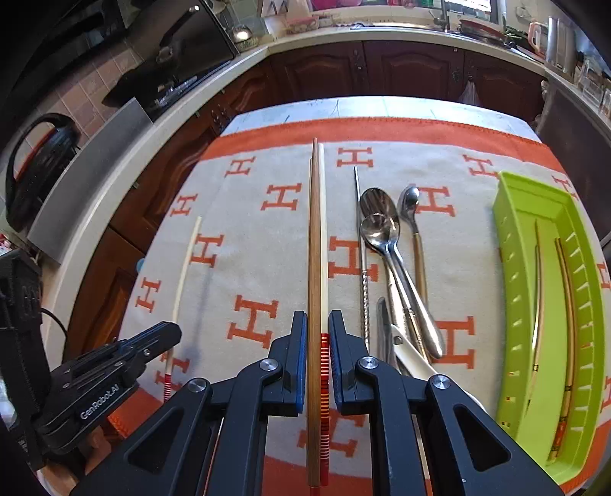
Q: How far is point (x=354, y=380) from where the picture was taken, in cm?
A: 7.4 centimeters.
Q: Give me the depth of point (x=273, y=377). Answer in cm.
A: 7.6 centimeters.
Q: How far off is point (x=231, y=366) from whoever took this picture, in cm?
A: 19.0 centimeters.
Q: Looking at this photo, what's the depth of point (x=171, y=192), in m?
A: 0.428 meters.
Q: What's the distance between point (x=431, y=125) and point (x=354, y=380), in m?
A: 0.375 meters.
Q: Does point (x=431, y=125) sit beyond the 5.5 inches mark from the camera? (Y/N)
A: Y.
